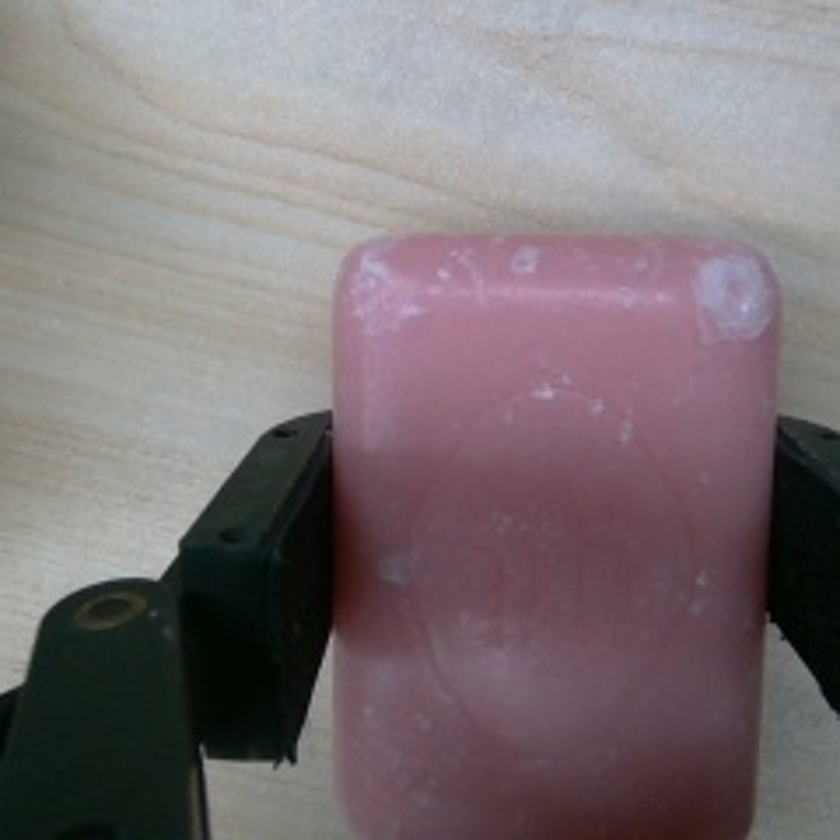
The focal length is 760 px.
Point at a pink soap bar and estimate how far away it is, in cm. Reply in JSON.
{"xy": [558, 358], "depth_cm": 7.8}
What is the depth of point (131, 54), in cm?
11.5
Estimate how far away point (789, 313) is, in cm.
11.2
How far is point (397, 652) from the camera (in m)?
0.082
